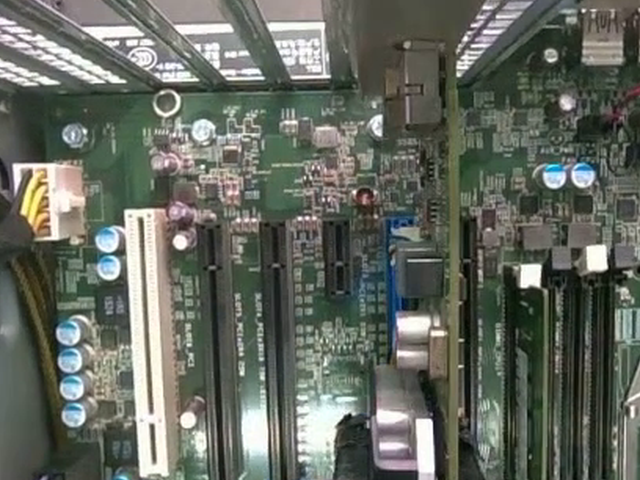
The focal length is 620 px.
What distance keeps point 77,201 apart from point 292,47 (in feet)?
0.28

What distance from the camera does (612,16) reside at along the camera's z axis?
0.18 m

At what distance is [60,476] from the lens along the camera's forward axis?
0.627 feet

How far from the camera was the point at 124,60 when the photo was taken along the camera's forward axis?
0.17m

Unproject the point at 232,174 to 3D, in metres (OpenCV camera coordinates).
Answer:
(-0.028, -0.021, 0.206)

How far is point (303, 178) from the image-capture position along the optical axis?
0.674ft

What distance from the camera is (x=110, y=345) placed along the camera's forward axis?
21.0 centimetres

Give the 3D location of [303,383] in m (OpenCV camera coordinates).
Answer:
(-0.005, 0.048, 0.208)

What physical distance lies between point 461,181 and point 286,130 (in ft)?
0.20

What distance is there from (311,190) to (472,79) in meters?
0.06

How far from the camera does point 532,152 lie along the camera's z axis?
202 millimetres

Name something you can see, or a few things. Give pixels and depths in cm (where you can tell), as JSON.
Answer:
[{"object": "gpu", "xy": [454, 339]}, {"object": "green motherboard", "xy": [259, 168], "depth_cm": 20.6}]

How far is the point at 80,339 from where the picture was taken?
204 mm

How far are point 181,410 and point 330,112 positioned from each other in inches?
4.35

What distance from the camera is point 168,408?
0.663ft
